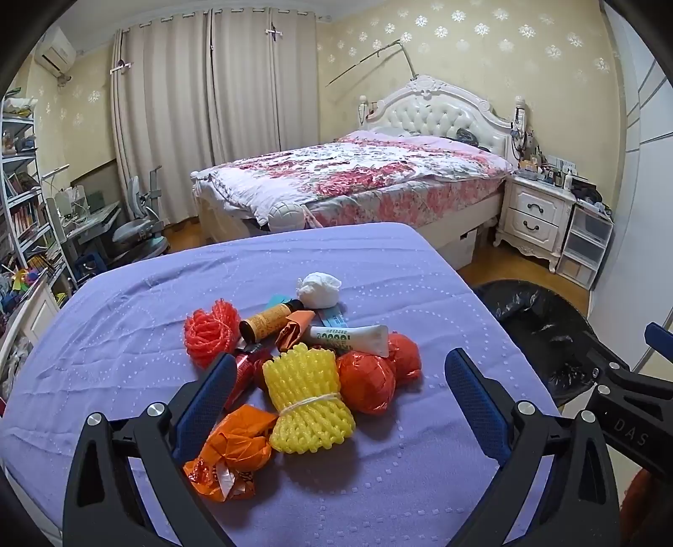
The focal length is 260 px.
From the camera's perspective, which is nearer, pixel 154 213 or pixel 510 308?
pixel 510 308

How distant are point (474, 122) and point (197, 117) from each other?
2661 millimetres

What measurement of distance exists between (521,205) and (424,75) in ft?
4.995

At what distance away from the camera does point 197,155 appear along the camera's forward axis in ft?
7.164

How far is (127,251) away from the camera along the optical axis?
1.806 metres

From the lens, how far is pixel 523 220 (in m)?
1.401

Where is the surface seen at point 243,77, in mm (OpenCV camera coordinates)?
(-1056, -2254, 2012)

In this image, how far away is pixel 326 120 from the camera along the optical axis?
292.0 cm

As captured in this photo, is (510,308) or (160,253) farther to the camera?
(160,253)

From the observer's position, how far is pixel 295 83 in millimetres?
2403

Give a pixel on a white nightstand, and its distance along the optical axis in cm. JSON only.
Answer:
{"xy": [534, 215], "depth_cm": 131.8}

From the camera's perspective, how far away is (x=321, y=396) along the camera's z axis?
146 millimetres

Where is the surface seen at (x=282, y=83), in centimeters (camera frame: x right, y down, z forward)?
(-67.8, -234.2, 231.5)

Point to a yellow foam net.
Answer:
(309, 398)

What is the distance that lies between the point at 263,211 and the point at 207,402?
615 mm

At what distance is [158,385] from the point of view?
0.627 feet

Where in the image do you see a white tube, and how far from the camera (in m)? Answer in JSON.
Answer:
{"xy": [353, 337], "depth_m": 0.197}

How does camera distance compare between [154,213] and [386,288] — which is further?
[154,213]

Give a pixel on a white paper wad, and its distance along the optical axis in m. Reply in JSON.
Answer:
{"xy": [318, 290], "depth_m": 0.260}

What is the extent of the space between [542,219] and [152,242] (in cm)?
310.2

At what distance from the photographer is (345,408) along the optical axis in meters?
0.149

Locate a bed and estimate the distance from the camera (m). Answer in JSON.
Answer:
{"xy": [358, 177], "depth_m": 0.801}

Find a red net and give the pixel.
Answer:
(208, 333)
